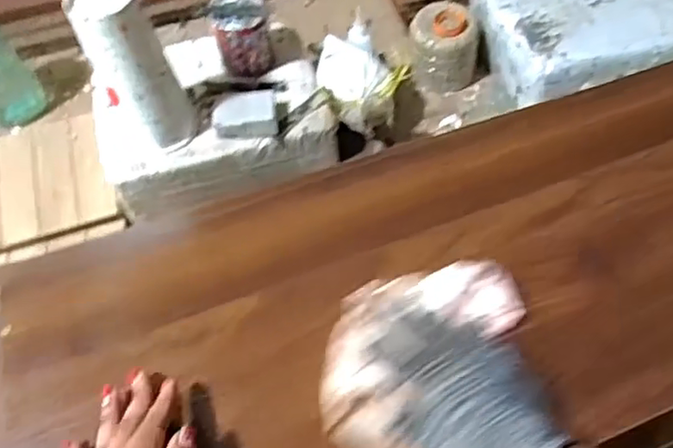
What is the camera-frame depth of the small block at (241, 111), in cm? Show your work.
Opposite edges: (211, 115), (279, 115)
True span across the view: about 7.6 cm
Span in pixels = 279 - 211 = 68 px
Focal length: about 610 px
Depth = focal length * true span / span in pixels = 610 * 7.6 / 68 = 68.2 cm
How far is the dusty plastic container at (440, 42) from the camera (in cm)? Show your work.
Opposite edges: (443, 0), (443, 94)
True span across the view: about 12.9 cm
Span in pixels = 94 - 0 = 94 px
Depth = focal length * true span / span in pixels = 610 * 12.9 / 94 = 83.7 cm
